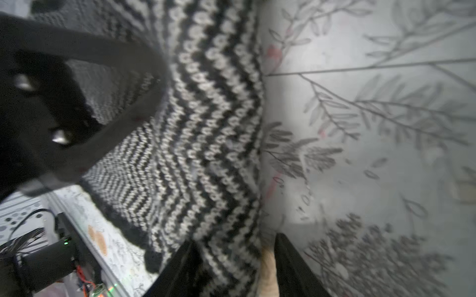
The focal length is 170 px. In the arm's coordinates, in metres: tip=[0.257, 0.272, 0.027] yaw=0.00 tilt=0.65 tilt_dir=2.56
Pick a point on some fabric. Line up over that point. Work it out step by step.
Fabric: at (172, 186)
Spot straight below the gripper: (236, 243)
Offset right in the picture ~ -0.026 m
Offset up in the picture ~ 0.032 m
Picture right, in the arm's axes = (cos(yaw), sin(yaw)) = (cos(0.00), sin(0.00)) = (1.000, 0.000)
Picture up, in the arm's axes = (-sin(yaw), cos(yaw)) = (0.000, 1.000)
Move = offset right * picture right + offset up * picture up = -0.026 * (1.000, 0.000) + 0.032 * (0.000, 1.000) = (-0.026, 0.032) m
Goal = tip + move = (0.257, 0.272) + (-0.026, 0.032) = (0.231, 0.304) m
Distance to move = sqrt((-0.026)**2 + 0.032**2) = 0.041 m
Lined up before moving (within 0.02 m)? 0.041 >= 0.02, so no
